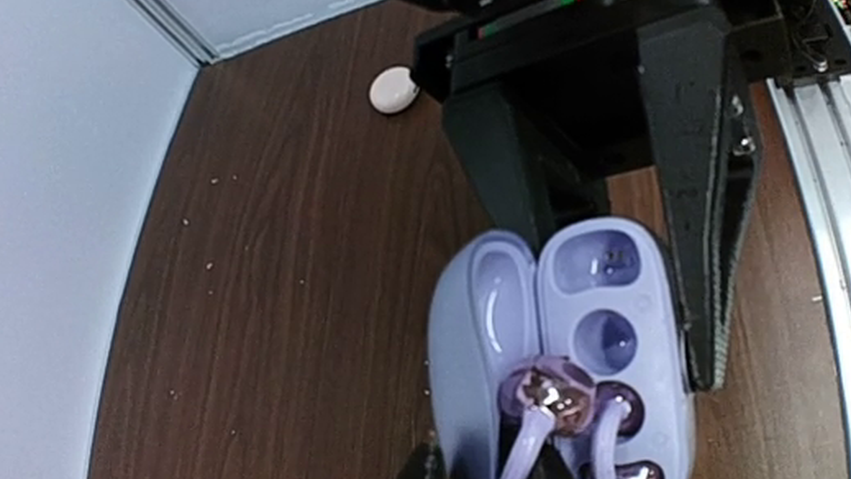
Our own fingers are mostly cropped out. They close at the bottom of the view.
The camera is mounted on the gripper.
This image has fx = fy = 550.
Prompt: Operator check: the lilac charging case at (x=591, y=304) left or right of TCP?
(A) right
(B) left
Response: (A) right

Prompt: need the TCP aimed at the lilac charging case, camera frame up or down?
(A) down
(B) up
Response: (B) up

Prompt: Guess how far the lilac charging case is from the lens.
(A) 4.8 centimeters
(B) 10.4 centimeters
(C) 1.0 centimeters
(D) 2.2 centimeters
Response: (B) 10.4 centimeters

